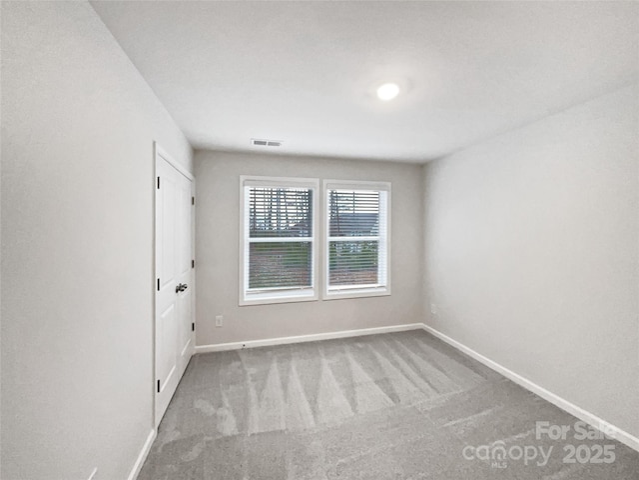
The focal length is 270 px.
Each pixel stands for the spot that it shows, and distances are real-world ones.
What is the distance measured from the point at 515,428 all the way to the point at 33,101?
3238 mm

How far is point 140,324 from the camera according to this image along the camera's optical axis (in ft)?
5.76

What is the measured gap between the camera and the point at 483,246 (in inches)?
120

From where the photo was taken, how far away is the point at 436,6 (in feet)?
3.94

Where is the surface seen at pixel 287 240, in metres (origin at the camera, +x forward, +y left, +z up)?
(3.61, 0.43, -0.01)

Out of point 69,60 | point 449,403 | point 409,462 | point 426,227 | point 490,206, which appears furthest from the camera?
point 426,227

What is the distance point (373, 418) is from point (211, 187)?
116 inches

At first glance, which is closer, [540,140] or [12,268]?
[12,268]

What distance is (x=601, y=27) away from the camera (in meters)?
1.32

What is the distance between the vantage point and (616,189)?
1.91 meters

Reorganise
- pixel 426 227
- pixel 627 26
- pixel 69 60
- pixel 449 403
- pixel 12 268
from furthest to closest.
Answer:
pixel 426 227, pixel 449 403, pixel 627 26, pixel 69 60, pixel 12 268

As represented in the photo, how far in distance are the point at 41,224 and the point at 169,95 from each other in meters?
1.46

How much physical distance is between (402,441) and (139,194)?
2.43 m

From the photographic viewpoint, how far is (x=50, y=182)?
3.20ft

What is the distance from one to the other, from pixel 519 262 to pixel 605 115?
4.25ft

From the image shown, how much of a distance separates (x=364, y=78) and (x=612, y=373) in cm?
268

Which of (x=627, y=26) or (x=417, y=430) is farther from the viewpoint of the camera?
(x=417, y=430)

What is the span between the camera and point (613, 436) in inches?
75.5

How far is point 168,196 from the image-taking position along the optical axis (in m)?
2.30

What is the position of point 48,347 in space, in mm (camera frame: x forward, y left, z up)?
(961, 958, -379)

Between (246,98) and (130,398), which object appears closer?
(130,398)

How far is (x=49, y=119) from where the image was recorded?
0.97 meters

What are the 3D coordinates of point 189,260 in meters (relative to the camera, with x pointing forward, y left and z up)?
(3.03, 1.45, -0.23)
